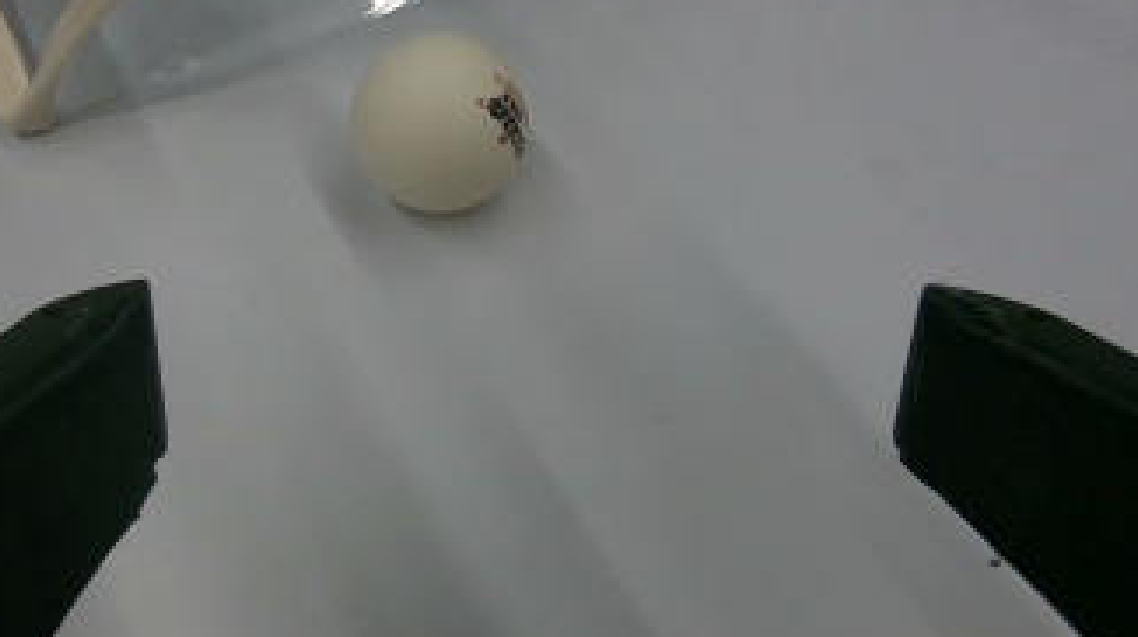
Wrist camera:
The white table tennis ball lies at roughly 15.6 cm from the camera.
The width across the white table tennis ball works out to 3.6 cm.
